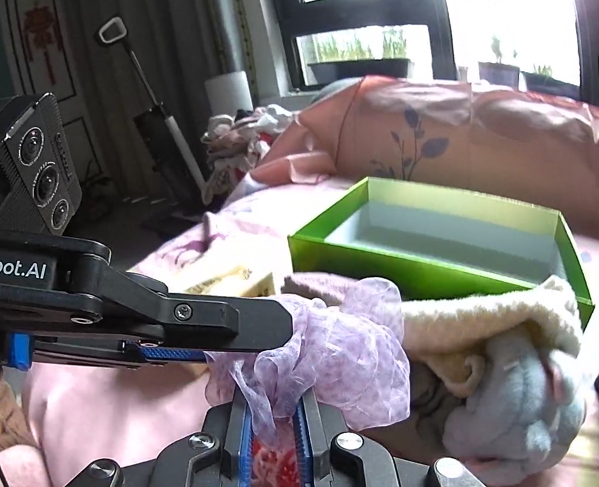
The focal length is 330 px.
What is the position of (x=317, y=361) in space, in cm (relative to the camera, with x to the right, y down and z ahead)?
(0.7, 4.2, 11.3)

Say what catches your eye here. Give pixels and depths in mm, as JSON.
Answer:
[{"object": "cream towel", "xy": [486, 318], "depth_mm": 157}]

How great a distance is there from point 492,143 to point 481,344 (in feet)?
1.52

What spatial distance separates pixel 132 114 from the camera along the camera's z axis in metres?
1.75

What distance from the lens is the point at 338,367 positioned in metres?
0.12

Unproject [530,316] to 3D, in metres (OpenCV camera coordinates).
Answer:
(0.130, 0.034, 0.146)

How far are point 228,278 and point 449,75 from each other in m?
1.17

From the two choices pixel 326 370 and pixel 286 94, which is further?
pixel 286 94

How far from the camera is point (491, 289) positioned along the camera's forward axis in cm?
20.9

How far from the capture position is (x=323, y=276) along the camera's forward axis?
242 millimetres

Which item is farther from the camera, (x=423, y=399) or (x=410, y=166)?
(x=410, y=166)

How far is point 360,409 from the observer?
0.378 ft

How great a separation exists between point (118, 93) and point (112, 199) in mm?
809

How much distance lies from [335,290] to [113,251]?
5.352ft

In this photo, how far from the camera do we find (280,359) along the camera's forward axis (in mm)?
106

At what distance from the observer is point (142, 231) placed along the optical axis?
166.3cm

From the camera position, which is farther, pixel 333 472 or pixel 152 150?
pixel 152 150

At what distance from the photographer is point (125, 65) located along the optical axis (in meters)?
1.56
